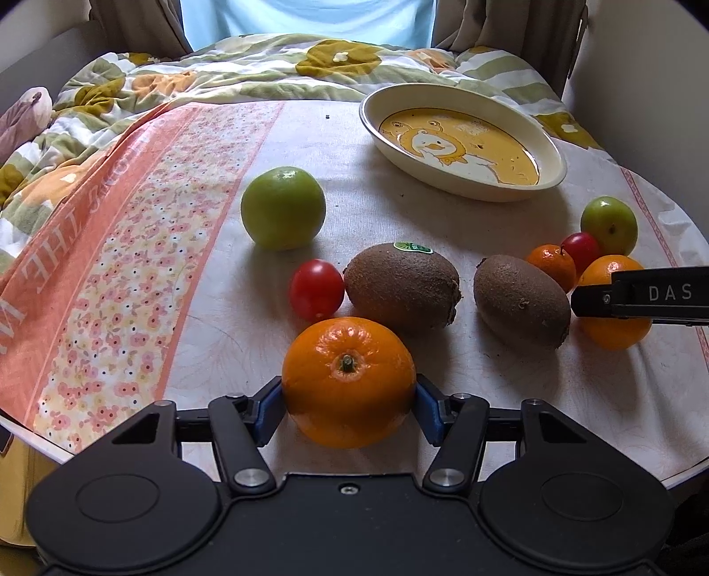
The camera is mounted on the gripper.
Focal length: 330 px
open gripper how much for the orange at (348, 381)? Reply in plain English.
Measured across, the orange at (348, 381) comes to 5.3 centimetres.
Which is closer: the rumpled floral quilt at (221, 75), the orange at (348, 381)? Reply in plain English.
In the depth comparison of the rumpled floral quilt at (221, 75) and the orange at (348, 381), the closer one is the orange.
